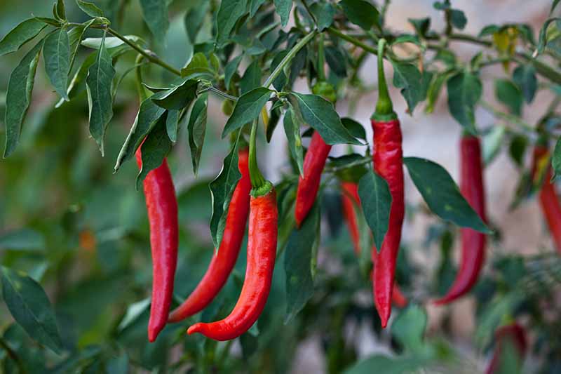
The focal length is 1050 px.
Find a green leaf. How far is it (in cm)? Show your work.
Position in the image: (301, 263)
Edge pixels: (288, 322), (316, 203)
Size in the image = sqrt((316 - 288)**2 + (322 - 203)**2) = 122 px
True size ~ 6.0 cm
Depth = focal length * true size / size in the image = 1050 * 6.0 / 122 = 51.6 cm
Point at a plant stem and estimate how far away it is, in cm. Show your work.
Position in the image: (289, 57)
Edge pixels: (264, 86), (315, 29)
Size in the image = sqrt((315 - 264)**2 + (86 - 29)**2) = 76 px
True size ~ 3.4 cm
Depth = focal length * true size / size in the image = 1050 * 3.4 / 76 = 47.0 cm
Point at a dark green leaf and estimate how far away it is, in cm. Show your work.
Position in the image: (99, 95)
Edge pixels: (101, 152), (102, 43)
Size in the image = sqrt((102 - 101)**2 + (152 - 43)**2) = 109 px
True size ~ 4.8 cm
Depth = focal length * true size / size in the image = 1050 * 4.8 / 109 = 46.2 cm
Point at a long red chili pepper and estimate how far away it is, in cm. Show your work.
Position in the image: (394, 180)
Edge pixels: (383, 39), (386, 325)
Size in the image = sqrt((386 - 383)**2 + (325 - 39)**2) = 286 px
True size ~ 13.7 cm
Depth = focal length * true size / size in the image = 1050 * 13.7 / 286 = 50.3 cm
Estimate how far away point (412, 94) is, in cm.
50.2
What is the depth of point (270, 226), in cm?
46.6
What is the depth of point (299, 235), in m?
0.52
